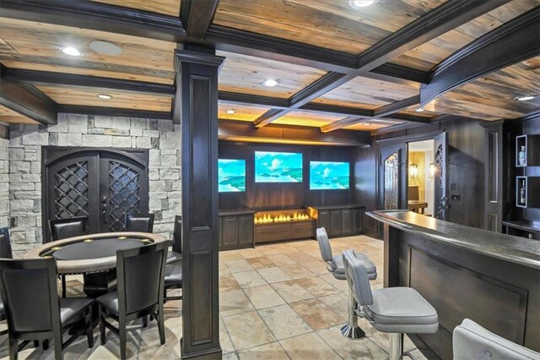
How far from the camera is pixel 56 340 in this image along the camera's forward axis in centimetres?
215

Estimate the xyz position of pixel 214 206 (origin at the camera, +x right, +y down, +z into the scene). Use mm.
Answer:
(-465, 224, 2250)

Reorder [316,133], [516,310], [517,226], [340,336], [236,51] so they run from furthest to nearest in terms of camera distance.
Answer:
1. [316,133]
2. [517,226]
3. [340,336]
4. [236,51]
5. [516,310]

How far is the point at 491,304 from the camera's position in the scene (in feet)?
5.82

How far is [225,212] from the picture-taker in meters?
5.86

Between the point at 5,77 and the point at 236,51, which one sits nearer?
the point at 236,51

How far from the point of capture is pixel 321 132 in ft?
20.5

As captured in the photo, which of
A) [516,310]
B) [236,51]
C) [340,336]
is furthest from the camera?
[340,336]

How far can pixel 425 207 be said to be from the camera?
28.3 ft

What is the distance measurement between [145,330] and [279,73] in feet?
10.1

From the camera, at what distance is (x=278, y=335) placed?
2668 mm

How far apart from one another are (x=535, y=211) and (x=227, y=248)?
5.23 metres

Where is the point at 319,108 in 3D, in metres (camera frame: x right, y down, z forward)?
(0.77, -1.12, 4.19)

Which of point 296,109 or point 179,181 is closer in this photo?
point 296,109

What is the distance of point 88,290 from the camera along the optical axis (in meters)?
2.92

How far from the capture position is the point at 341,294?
3.58 m

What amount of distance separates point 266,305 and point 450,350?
1.91 m

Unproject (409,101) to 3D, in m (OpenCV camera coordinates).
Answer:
(2.01, -1.12, 3.84)

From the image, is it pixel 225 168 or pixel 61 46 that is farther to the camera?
pixel 225 168

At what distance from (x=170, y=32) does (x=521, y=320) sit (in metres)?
2.92

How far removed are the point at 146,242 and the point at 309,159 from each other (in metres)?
4.86

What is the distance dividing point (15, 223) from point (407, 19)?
5.74m

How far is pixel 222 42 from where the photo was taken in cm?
204
